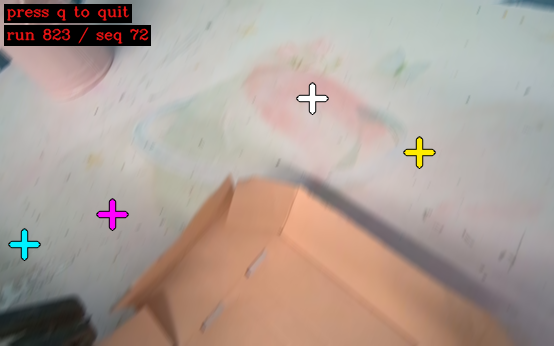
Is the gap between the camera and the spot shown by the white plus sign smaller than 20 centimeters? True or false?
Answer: False.
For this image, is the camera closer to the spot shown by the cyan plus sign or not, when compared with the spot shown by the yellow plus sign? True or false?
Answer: False.
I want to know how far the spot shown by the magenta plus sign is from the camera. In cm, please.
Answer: 31.6
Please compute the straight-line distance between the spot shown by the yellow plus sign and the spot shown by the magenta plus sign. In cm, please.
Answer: 27.6
